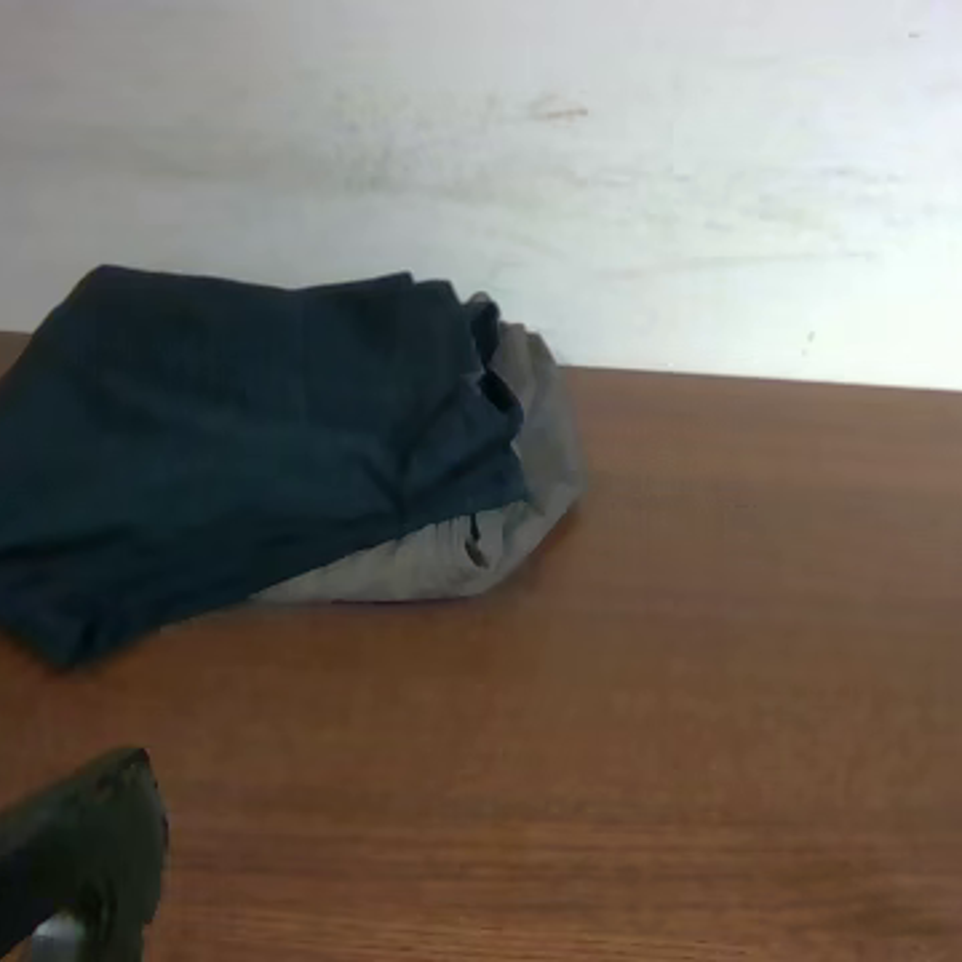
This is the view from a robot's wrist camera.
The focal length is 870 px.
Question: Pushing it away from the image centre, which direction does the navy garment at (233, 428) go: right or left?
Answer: left

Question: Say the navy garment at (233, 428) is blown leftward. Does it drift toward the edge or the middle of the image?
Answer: the edge

